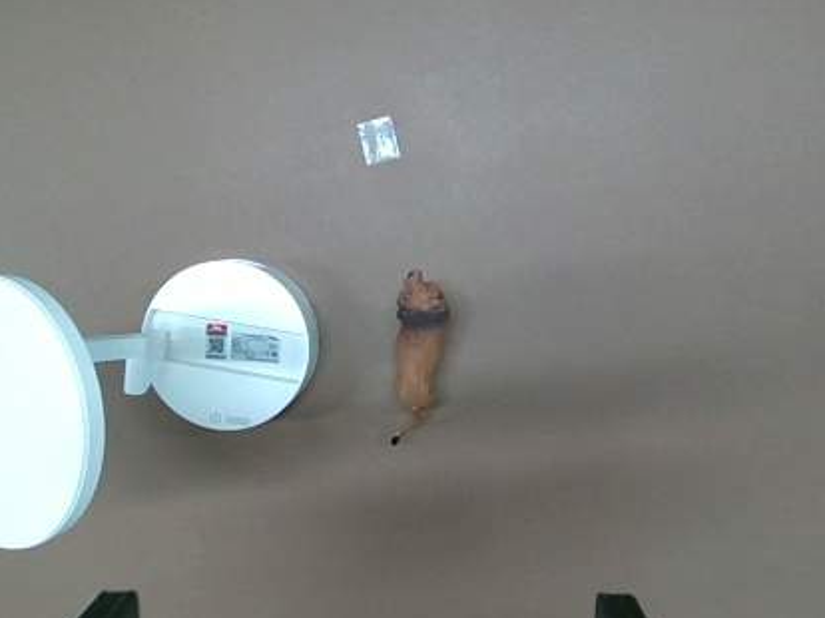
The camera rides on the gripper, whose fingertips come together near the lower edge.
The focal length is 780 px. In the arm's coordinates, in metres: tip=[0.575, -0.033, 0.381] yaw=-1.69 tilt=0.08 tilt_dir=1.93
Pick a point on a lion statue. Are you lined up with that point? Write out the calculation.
Lion statue: pixel (417, 361)
Going straight down, the gripper lands at: (440, 349)
Offset right in the picture: about -0.015 m
Offset up in the picture: about -0.008 m
Picture right, in the arm's axes = (cos(yaw), sin(yaw)) = (cos(-1.69), sin(-1.69)) = (-0.119, -0.993)
Picture up, in the arm's axes = (-sin(yaw), cos(yaw)) = (0.993, -0.119)
Move = offset right * picture right + offset up * picture up = -0.015 * (-0.119, -0.993) + (-0.008) * (0.993, -0.119) = (-0.006, 0.016) m
Goal = tip + move = (0.575, -0.033) + (-0.006, 0.016) = (0.569, -0.017) m
Length of the move = sqrt((-0.006)^2 + 0.016^2) = 0.017 m
Lined up (within 0.02 m)? 0.017 < 0.02, so yes
